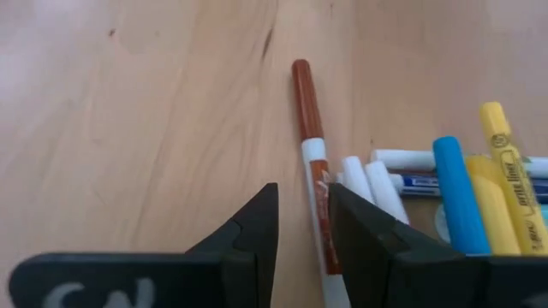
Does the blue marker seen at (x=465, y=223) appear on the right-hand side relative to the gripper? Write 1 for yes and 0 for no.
1
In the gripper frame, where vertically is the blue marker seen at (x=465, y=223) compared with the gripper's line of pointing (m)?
0.006 down
